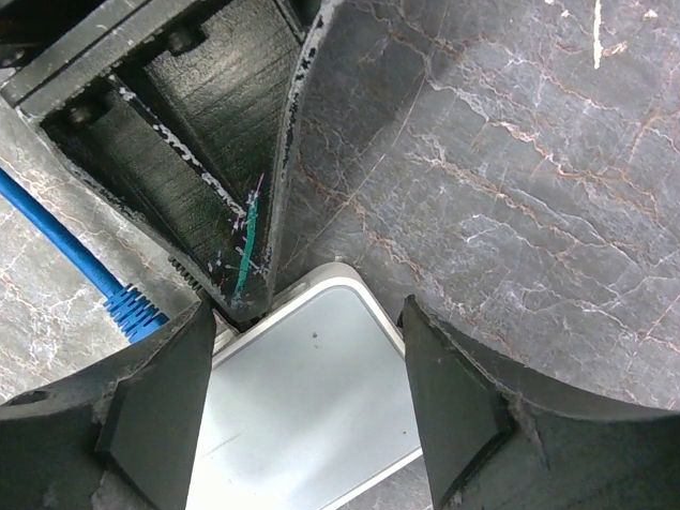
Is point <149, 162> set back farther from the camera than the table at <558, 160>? No.
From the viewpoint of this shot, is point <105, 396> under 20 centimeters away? Yes.
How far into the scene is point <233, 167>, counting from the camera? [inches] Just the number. 4.7
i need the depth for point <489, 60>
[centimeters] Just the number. 15.9
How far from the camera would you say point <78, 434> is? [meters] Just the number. 0.056
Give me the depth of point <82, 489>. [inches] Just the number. 2.3
